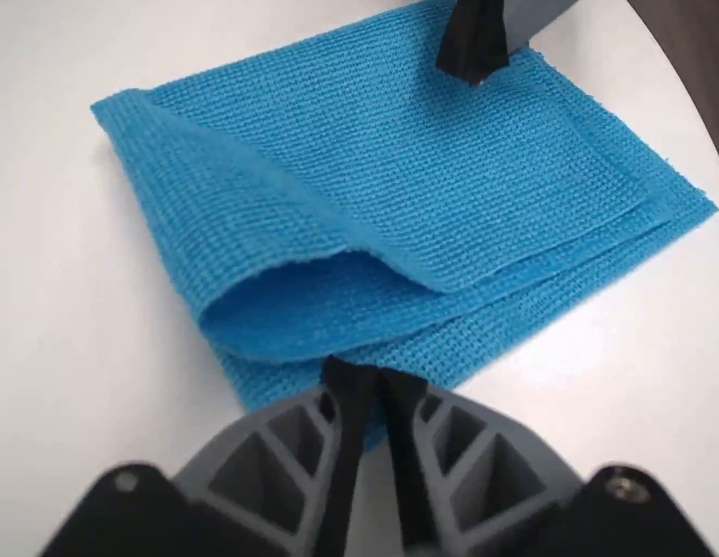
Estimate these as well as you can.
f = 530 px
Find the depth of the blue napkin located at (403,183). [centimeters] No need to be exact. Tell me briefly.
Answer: 16 cm, roughly.
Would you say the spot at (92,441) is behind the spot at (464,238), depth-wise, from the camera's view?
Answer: No
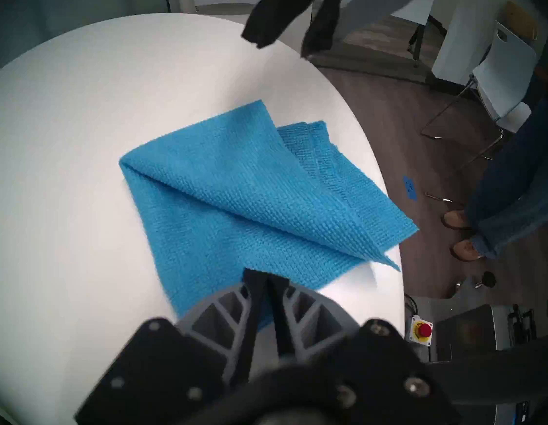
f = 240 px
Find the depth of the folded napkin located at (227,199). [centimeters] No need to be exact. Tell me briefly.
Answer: 13 cm, roughly.
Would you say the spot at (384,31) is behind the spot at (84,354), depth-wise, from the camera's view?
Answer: Yes
